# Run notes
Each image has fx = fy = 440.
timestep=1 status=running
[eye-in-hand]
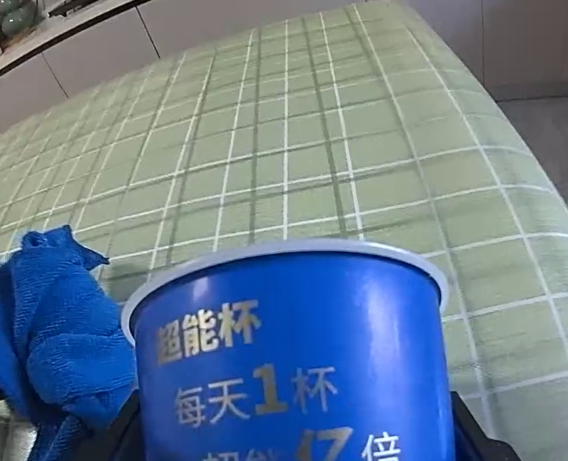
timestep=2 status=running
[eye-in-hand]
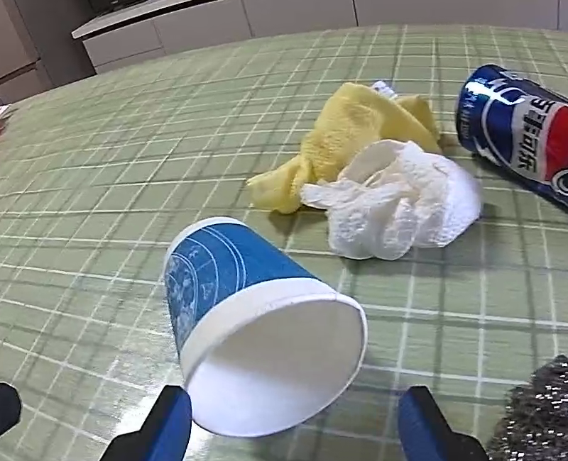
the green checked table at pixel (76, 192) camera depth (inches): 14
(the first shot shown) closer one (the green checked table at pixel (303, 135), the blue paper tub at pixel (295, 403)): blue paper tub
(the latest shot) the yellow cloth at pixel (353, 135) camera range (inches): 10
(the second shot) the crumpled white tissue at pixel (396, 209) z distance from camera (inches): 8
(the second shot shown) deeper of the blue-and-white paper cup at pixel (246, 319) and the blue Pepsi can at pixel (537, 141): blue Pepsi can
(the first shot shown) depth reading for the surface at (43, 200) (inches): 12
